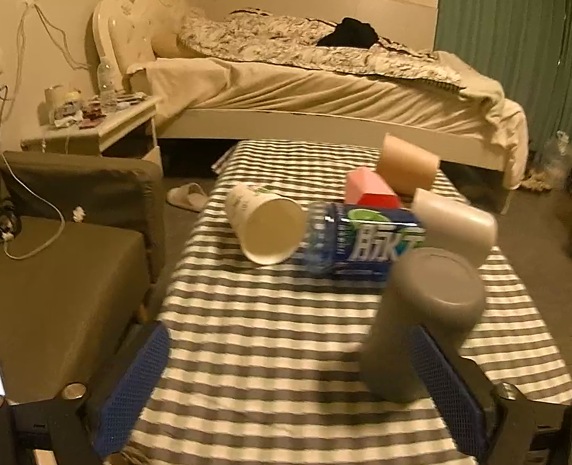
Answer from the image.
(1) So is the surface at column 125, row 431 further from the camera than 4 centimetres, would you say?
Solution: Yes
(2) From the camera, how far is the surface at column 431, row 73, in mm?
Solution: About 1150 millimetres from the camera.
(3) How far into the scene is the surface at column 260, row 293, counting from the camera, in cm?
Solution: About 29.1 centimetres.
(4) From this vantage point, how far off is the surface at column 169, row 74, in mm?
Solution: The camera is 1225 millimetres from the surface at column 169, row 74.
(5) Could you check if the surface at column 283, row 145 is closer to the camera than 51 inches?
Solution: Yes
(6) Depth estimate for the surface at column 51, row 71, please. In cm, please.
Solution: Around 88.6 centimetres.
